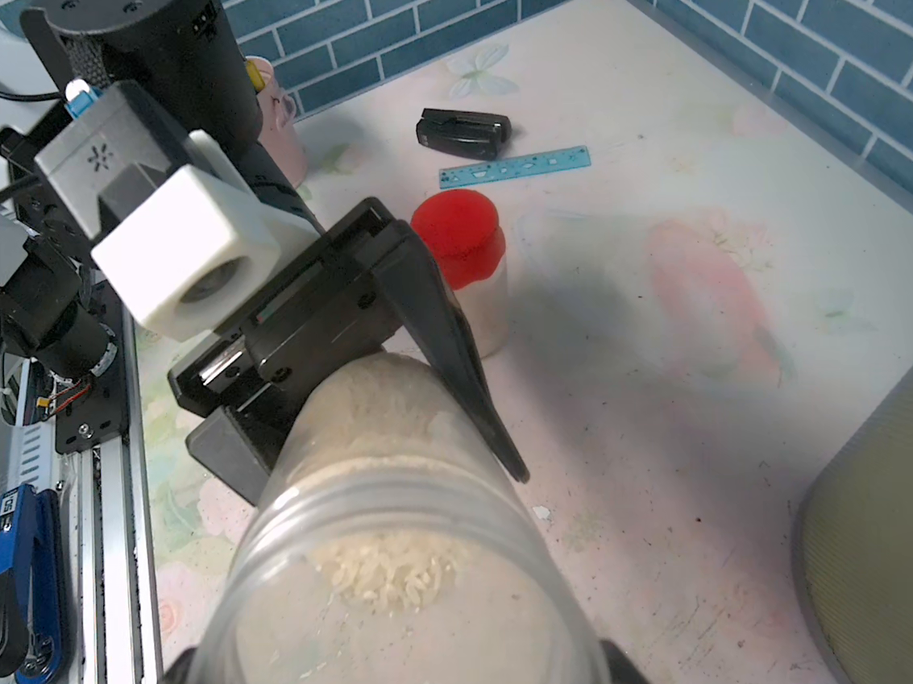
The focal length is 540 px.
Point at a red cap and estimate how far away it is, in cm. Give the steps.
Position in the image: (454, 224)
Edges: (439, 193), (490, 275)
Apparent size = sqrt((490 - 439)^2 + (275 - 193)^2) = 97 px
Physical size: about 7.1 cm
Distance from the camera = focal length * physical size / apparent size = 540 * 7.1 / 97 = 39.5 cm
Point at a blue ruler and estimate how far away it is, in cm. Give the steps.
Position in the image: (556, 160)
Edges: (440, 179), (589, 155)
Apparent size = sqrt((589 - 440)^2 + (179 - 155)^2) = 151 px
Physical size: about 16.3 cm
Distance from the camera = focal length * physical size / apparent size = 540 * 16.3 / 151 = 58.3 cm
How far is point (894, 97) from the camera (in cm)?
48.6
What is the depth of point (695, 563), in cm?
37.7
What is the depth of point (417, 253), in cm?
17.8
